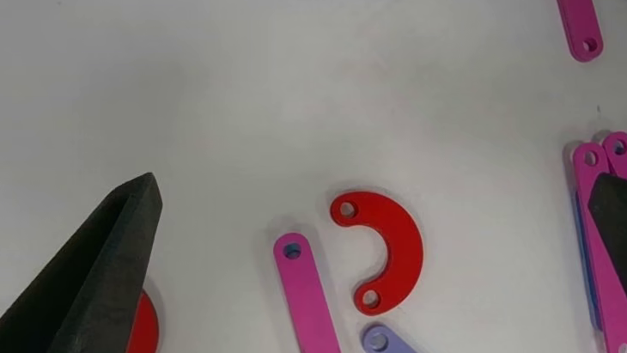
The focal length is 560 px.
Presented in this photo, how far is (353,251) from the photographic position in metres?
0.307

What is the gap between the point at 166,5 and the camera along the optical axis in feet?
1.049

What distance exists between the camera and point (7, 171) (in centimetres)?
29.9

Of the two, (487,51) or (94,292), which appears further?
(487,51)

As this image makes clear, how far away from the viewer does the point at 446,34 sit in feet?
1.084

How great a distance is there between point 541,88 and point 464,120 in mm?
53

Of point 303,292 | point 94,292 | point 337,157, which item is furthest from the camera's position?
point 337,157

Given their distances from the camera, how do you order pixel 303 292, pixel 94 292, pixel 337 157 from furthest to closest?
pixel 337 157, pixel 303 292, pixel 94 292

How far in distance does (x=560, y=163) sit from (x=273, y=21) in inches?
7.38

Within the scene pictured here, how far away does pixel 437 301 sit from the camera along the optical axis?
306mm

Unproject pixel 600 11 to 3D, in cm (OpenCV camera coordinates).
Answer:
(17.8, -10.2, 34.1)

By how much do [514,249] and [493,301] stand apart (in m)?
0.033

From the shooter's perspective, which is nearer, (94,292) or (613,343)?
(94,292)

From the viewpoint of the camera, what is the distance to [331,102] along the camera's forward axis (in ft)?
1.045

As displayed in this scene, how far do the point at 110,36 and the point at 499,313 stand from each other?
268 mm

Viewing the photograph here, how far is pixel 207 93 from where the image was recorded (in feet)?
1.029

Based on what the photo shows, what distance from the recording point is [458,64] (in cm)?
32.8

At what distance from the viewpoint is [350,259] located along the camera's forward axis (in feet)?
1.003

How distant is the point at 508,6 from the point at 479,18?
0.020m

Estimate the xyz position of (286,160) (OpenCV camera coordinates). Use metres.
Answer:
(-0.015, -0.009, 0.311)

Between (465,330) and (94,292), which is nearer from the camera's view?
(94,292)

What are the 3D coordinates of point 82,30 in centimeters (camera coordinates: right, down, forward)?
(-12.7, -7.9, 31.4)
